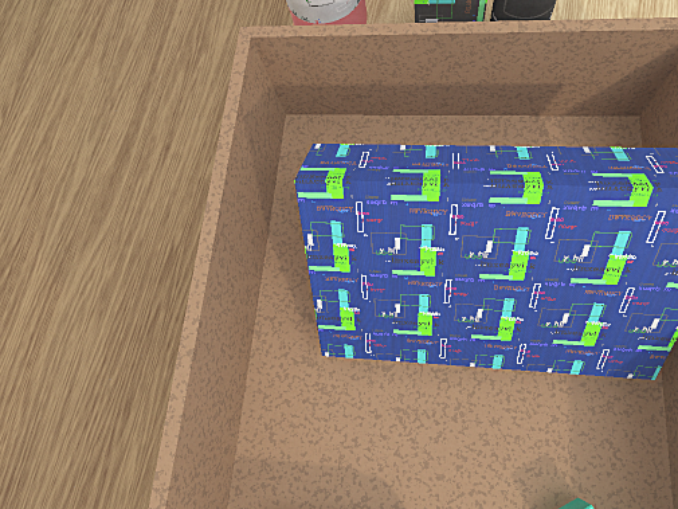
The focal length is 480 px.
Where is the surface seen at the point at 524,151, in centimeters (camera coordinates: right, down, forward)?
(13.0, -7.2, 33.1)

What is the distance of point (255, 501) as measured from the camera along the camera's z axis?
42.6 cm

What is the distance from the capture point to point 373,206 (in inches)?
12.73

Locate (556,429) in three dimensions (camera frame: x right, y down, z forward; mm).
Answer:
(190, 153, 403)

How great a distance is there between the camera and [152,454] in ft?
3.63

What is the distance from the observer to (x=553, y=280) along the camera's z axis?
333 millimetres

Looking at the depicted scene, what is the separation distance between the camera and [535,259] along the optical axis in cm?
32.6

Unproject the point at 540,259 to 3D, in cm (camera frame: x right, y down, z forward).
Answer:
(14.0, 0.4, 32.5)

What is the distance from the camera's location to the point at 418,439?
1.376 feet

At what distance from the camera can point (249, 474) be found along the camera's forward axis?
0.43 m

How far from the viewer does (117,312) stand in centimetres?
123.6

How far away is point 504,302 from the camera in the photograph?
353mm
